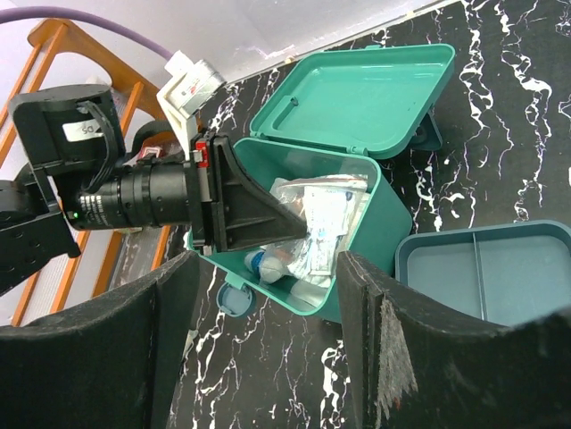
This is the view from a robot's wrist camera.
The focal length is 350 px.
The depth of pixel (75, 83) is 60.7 cm.
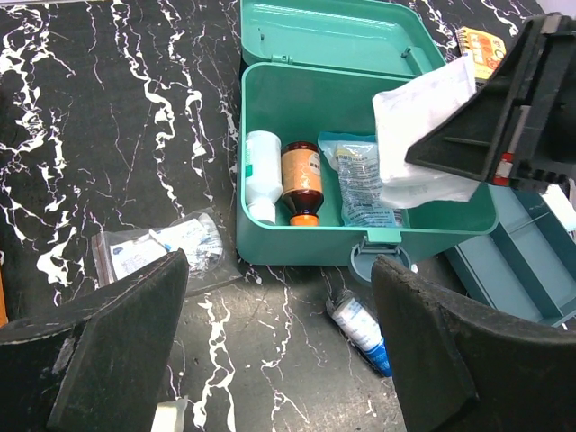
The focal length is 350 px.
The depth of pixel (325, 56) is 38.4 cm.
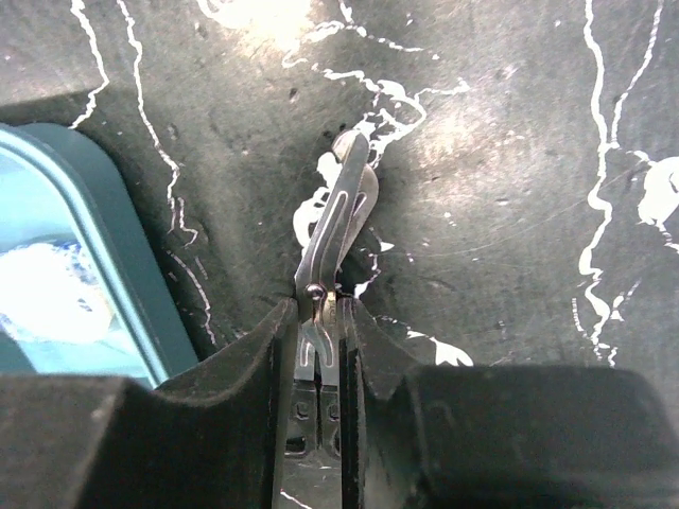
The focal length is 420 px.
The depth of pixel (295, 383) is 16.9 cm.
